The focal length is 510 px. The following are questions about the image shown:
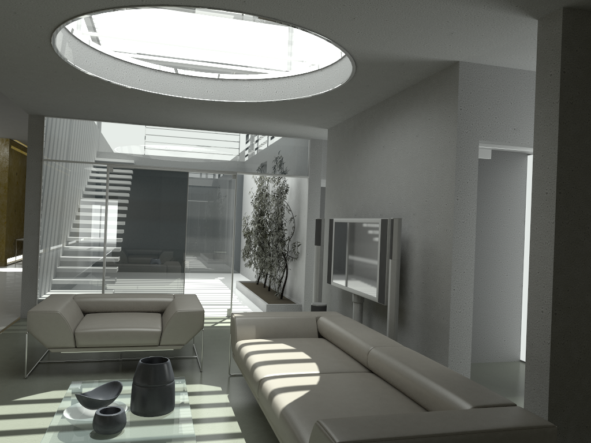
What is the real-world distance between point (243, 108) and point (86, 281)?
327cm

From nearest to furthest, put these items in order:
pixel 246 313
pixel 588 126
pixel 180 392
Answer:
pixel 588 126, pixel 180 392, pixel 246 313

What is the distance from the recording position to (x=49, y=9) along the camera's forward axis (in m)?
3.28

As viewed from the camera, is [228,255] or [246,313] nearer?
[246,313]

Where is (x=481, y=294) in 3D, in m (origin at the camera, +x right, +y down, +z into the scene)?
(1.54, 0.60, 4.22)

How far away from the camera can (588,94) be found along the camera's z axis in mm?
3009

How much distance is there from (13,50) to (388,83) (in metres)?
3.17

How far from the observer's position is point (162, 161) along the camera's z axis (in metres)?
7.24

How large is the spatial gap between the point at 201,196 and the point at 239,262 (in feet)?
21.4

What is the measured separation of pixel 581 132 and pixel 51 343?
4.27 meters

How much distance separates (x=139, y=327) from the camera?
4.56m

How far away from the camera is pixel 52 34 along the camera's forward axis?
3.70 meters

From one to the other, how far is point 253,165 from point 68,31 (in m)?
3.60

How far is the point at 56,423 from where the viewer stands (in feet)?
9.58

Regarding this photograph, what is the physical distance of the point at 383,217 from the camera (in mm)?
5182

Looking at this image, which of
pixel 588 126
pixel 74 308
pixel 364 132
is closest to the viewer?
pixel 588 126

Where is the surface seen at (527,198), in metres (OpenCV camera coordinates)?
(1.96, -0.20, 4.33)

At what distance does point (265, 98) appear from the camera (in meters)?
5.50

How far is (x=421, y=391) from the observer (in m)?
2.74

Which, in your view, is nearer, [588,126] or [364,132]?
[588,126]

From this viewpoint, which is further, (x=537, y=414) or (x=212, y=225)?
(x=212, y=225)

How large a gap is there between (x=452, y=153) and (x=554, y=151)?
108 cm

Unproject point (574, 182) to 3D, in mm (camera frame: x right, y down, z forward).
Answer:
(1628, -227, 2986)
